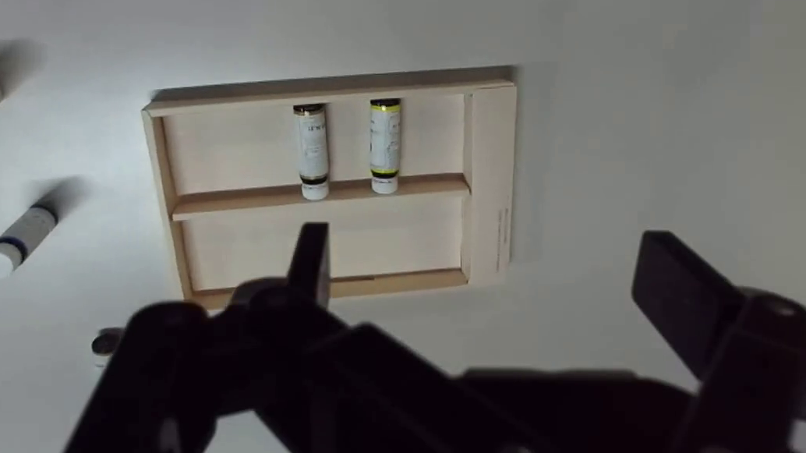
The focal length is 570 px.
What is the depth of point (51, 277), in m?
0.48
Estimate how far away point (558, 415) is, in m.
0.09
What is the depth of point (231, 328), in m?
0.11
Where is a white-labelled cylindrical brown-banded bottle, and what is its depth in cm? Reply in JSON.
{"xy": [312, 147], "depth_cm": 45.1}
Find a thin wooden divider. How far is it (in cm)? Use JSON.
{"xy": [228, 202], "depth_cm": 46.9}
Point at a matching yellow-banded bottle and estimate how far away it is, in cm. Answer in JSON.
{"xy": [386, 140], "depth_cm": 45.7}
